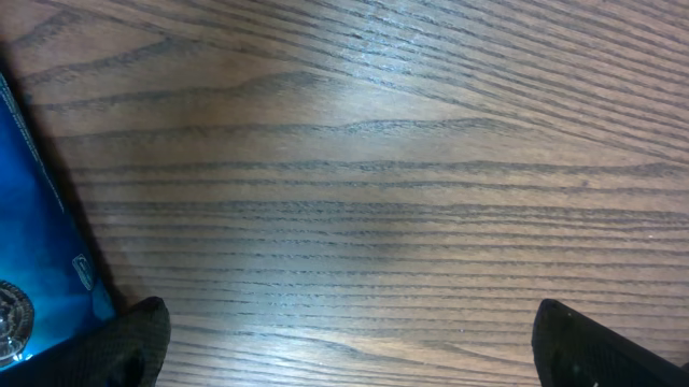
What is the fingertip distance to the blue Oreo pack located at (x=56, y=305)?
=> 107 mm
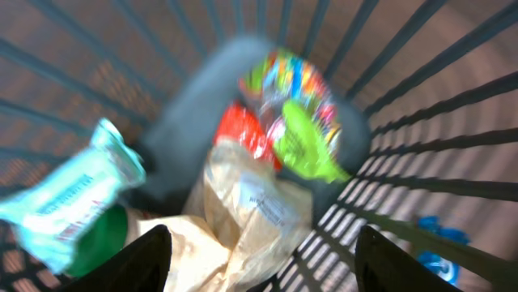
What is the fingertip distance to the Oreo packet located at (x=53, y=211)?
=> 211 mm
